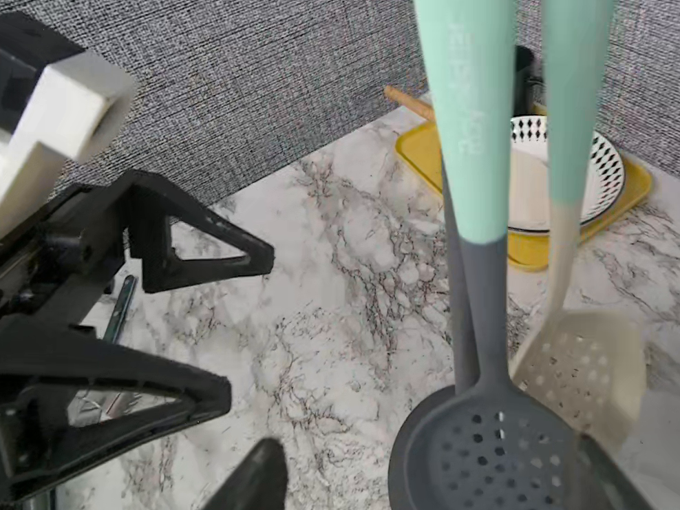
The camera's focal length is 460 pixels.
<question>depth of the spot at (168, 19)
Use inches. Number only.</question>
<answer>24.7</answer>
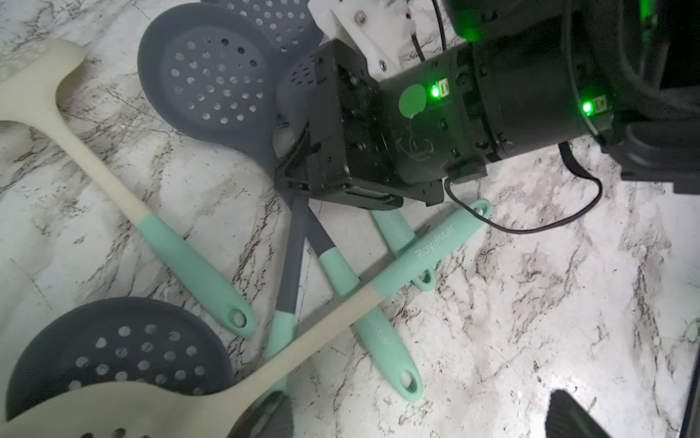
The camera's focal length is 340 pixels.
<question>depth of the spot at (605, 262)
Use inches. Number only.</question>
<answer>9.0</answer>
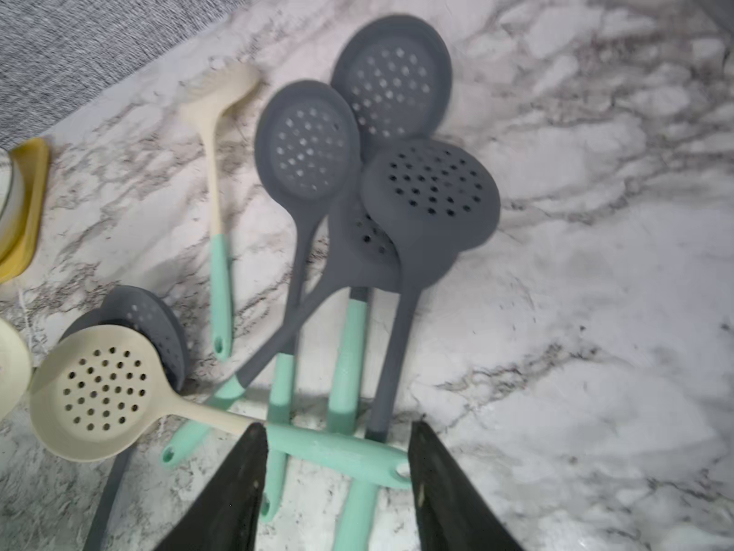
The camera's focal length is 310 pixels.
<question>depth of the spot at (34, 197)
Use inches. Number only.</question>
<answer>15.8</answer>
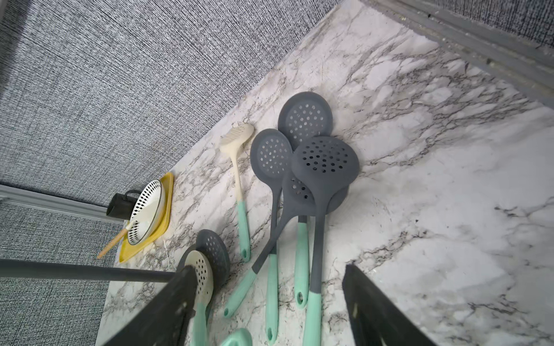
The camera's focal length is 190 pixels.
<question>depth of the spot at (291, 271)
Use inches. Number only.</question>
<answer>12.1</answer>
